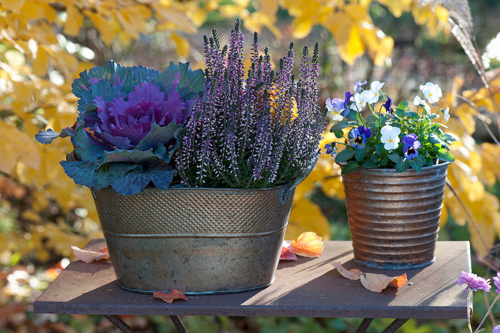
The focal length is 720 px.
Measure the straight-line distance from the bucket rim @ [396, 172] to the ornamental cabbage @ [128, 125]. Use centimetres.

~41.0 cm

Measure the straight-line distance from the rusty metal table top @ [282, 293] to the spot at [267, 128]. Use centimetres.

~24.1 cm

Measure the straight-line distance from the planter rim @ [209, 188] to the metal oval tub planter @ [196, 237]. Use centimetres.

~7.4 cm

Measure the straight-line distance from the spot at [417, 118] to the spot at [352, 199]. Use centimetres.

~16.4 cm

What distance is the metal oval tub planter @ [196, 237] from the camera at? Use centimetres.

Estimated at 103.5 cm.

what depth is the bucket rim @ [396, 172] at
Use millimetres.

I'd estimate 1102 mm.

